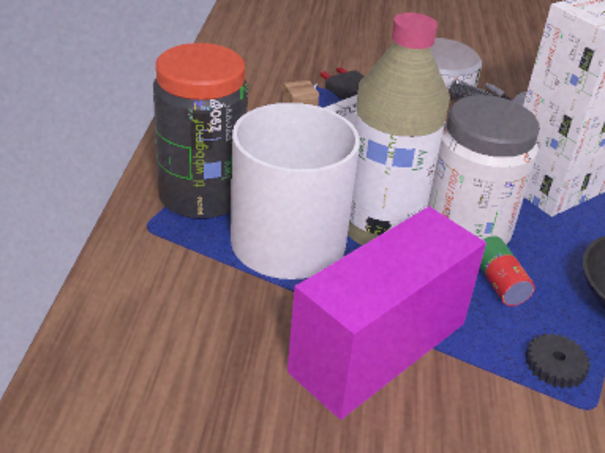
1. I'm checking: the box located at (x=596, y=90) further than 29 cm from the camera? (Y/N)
Y
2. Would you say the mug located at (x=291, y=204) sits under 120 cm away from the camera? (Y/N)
Y
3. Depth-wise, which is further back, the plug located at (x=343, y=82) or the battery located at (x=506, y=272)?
plug
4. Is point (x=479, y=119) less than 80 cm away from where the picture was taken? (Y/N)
Y
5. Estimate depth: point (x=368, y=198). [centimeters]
56.8
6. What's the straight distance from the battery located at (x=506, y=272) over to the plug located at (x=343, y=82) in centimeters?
30.7
